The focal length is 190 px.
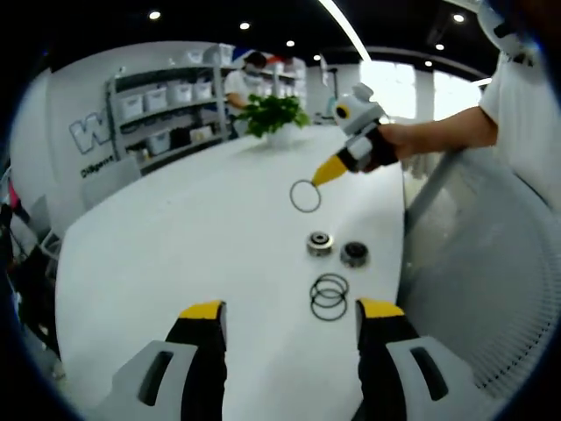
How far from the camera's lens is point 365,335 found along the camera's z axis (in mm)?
70

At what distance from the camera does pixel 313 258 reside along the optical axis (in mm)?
270

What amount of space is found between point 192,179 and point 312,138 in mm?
812

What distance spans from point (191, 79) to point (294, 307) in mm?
3092

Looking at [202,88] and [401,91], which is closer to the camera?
[202,88]

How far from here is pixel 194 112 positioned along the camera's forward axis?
7.539 feet

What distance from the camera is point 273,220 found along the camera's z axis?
362 millimetres

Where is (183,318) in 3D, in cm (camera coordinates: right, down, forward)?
(-5.6, 5.7, 7.9)

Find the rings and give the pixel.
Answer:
(329,296)

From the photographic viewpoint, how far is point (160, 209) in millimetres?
452

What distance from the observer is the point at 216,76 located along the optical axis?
6.031 feet

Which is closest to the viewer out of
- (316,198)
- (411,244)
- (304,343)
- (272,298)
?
(304,343)

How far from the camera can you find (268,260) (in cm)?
27.3

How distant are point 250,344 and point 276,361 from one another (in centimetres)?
3.5

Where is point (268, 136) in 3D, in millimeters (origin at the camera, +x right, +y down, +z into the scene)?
(-91, -404, 894)

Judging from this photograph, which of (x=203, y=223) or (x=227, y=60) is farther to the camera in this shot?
(x=227, y=60)

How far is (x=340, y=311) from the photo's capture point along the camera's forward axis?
19.1 cm

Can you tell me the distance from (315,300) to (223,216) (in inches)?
10.54
